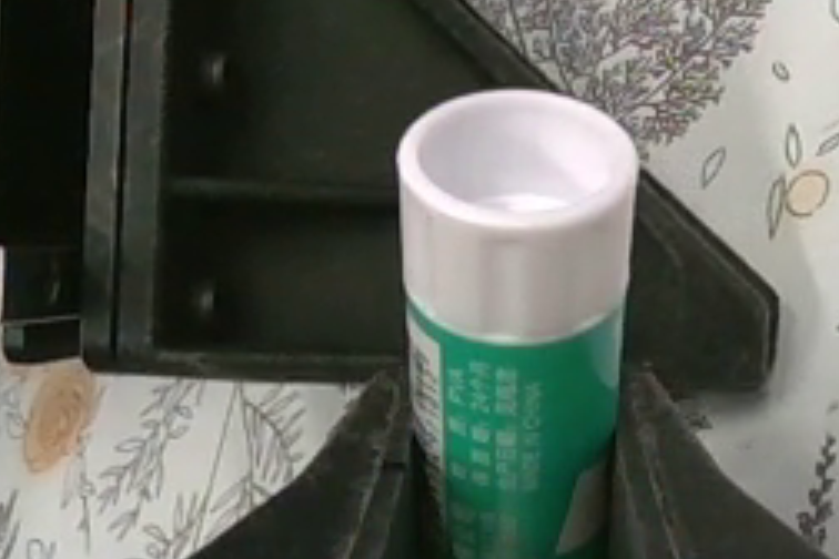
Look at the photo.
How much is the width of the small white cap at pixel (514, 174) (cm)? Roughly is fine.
2
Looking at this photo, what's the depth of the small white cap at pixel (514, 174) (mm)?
106
